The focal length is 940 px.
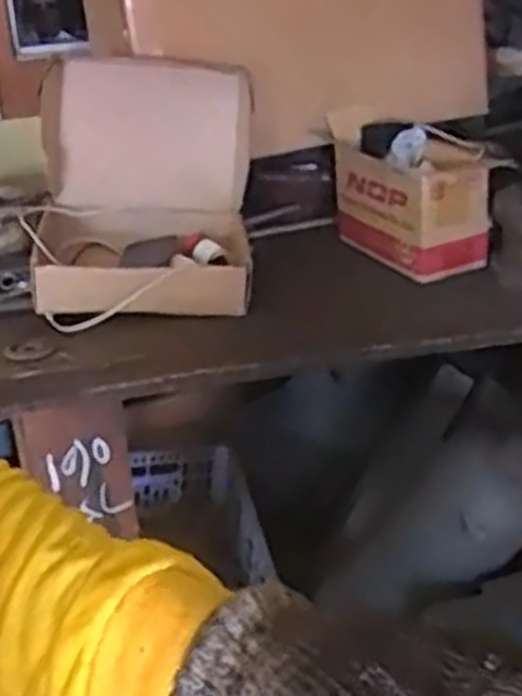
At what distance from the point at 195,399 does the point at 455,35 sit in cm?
88.5

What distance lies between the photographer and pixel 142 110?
127.6 centimetres

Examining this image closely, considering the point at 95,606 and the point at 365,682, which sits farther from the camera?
the point at 95,606

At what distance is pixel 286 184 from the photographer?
1461 mm

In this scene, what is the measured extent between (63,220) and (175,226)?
0.158 m

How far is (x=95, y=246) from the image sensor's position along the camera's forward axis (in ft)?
4.245

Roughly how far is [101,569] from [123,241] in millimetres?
1024

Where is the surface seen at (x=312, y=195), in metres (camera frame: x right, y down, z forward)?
(0.080, -0.239, 1.462)

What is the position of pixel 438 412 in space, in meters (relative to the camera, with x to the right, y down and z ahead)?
(0.299, 0.106, 1.650)

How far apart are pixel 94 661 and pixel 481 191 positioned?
103.2 centimetres

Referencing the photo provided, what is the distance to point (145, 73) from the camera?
4.117ft

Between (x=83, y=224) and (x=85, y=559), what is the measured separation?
40.13 inches

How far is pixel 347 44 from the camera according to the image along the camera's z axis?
69.93 inches

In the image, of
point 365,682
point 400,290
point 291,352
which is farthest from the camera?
point 400,290

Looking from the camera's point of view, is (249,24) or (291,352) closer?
(291,352)

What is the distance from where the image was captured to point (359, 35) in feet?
5.703

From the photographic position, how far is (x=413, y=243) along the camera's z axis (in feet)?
4.087

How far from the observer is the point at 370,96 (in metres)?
1.803

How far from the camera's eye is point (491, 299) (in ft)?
4.033

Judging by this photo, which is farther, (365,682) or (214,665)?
(214,665)

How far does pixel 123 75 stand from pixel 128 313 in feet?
1.159

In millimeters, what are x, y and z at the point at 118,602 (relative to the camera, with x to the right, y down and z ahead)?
(-47, 82, 314)

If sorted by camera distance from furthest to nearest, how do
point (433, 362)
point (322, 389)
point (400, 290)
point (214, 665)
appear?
point (322, 389), point (433, 362), point (400, 290), point (214, 665)
